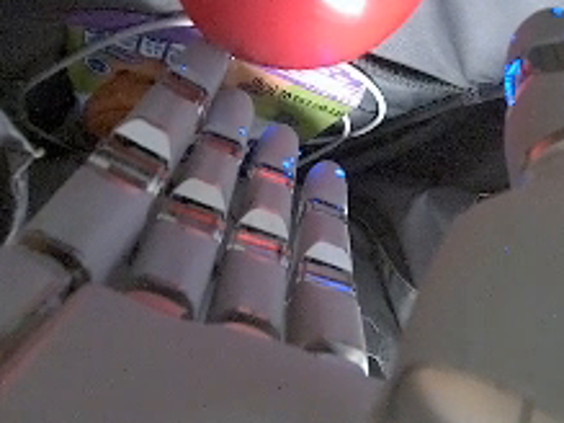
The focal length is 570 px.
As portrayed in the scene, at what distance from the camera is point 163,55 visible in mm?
261

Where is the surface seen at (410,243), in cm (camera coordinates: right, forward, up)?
(7.4, 32.4, -1.6)

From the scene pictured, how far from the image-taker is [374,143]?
33.7cm

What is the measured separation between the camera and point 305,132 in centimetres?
32.3

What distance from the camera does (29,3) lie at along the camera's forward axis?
0.22 metres

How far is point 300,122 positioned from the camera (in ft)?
1.02

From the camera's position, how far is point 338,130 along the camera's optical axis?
325 mm

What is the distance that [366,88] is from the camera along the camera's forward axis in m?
0.28

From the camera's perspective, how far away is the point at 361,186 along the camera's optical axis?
1.192 feet

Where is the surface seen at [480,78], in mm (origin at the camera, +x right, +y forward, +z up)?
(93, 261, 57)

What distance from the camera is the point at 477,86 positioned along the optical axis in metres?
0.27

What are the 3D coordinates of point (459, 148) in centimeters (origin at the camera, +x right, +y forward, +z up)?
(10.1, 31.7, 3.3)
